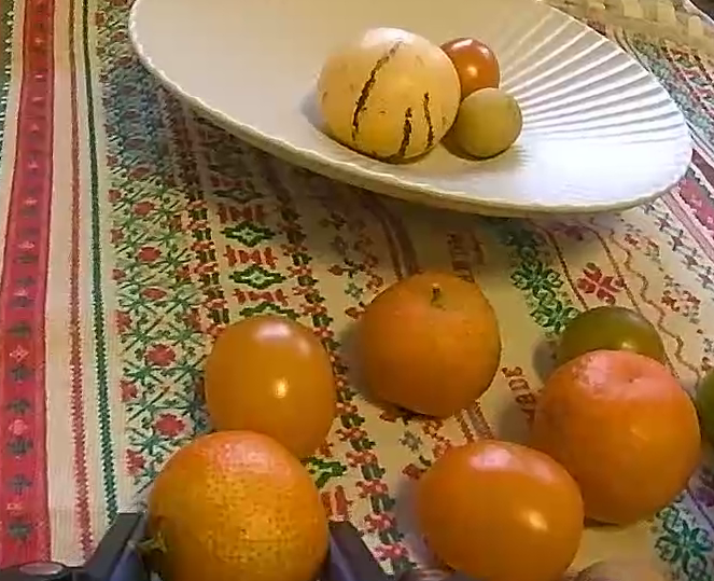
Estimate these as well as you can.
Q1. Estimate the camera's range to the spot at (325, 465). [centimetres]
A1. I'd estimate 19.2 cm.

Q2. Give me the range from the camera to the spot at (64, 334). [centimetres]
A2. 20.5 cm from the camera.

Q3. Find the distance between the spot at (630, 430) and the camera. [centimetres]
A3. 18.0 cm or so.

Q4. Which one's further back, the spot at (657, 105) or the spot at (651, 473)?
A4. The spot at (657, 105) is more distant.

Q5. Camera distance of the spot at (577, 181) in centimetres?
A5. I'd say 27.2 cm.

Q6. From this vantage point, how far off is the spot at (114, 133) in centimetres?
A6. I'd say 28.8 cm.

